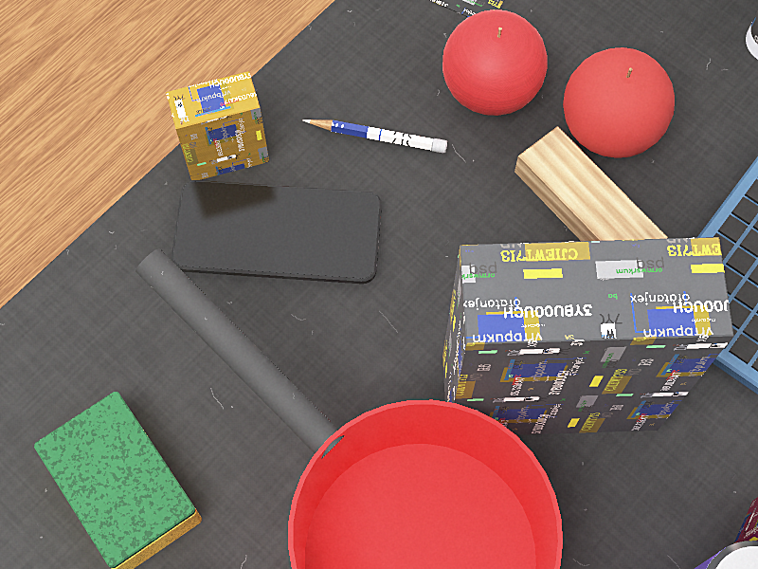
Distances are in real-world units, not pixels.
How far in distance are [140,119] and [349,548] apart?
3.319 feet

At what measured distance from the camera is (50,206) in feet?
5.496

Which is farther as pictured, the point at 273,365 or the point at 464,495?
the point at 464,495

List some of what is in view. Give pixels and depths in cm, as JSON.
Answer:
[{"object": "phone", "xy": [278, 231], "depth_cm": 93.8}, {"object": "block", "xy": [581, 192], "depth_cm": 92.8}]

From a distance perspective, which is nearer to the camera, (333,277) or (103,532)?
(103,532)

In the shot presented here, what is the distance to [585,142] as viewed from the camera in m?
0.938

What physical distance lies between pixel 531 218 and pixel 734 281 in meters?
0.158

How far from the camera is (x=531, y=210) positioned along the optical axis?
95.4 cm

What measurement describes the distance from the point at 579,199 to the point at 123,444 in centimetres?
37.5

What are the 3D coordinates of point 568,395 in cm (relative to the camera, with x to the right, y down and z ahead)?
(12.2, 7.2, 80.0)

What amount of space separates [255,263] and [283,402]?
167 mm

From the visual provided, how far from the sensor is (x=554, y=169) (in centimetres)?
93.5

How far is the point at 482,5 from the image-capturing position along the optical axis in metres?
1.022

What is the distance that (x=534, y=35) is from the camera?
0.937 m

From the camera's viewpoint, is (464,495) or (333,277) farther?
(333,277)

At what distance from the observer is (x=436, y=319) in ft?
3.021

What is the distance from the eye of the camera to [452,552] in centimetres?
85.4

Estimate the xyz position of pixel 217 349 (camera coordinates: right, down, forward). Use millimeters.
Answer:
(-104, 42, 800)
